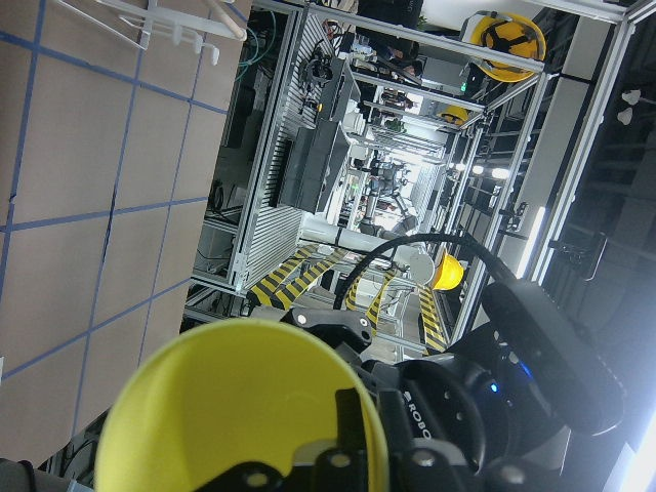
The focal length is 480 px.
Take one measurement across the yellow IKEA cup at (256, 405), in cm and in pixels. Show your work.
Real span ≈ 8.2 cm
Opposite edges: (115, 405), (373, 405)
Apparent span = 373 - 115 = 258 px
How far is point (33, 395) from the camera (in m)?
0.80
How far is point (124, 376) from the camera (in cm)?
112.9
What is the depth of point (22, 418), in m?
0.79
